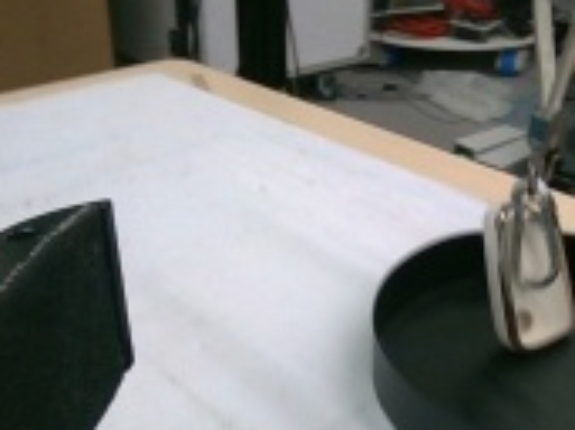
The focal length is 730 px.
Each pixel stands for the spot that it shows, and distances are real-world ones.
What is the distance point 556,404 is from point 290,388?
112 millimetres

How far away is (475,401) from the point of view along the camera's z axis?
298 millimetres

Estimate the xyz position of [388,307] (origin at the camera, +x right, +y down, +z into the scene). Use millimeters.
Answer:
(48, 43, 338)

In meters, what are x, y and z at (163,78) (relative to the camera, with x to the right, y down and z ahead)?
(-0.115, -0.129, 0.714)

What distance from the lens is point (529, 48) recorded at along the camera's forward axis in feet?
9.53

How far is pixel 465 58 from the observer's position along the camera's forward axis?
293.3cm

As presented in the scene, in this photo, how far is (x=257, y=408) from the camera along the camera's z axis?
30.6 centimetres

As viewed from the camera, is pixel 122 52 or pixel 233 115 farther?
pixel 122 52

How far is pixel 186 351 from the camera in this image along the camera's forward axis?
34.2 centimetres

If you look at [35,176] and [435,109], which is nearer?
[35,176]

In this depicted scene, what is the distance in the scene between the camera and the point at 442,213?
0.45 meters

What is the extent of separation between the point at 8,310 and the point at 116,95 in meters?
0.62

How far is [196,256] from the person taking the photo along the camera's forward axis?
0.42 metres

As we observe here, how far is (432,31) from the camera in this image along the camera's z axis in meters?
2.95

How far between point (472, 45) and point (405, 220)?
8.393 ft

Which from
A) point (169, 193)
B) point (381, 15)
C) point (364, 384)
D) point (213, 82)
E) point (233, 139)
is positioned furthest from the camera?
point (381, 15)

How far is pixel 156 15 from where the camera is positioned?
244.9cm

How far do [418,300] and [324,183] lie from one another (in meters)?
0.16

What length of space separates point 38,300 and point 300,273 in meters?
0.32

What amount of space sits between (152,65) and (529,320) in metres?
0.60

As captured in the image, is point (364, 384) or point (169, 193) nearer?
point (364, 384)

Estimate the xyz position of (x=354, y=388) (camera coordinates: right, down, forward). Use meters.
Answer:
(0.030, 0.074, 0.314)

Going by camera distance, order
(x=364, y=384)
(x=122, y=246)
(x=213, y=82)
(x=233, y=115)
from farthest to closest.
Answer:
(x=213, y=82) > (x=233, y=115) > (x=122, y=246) > (x=364, y=384)
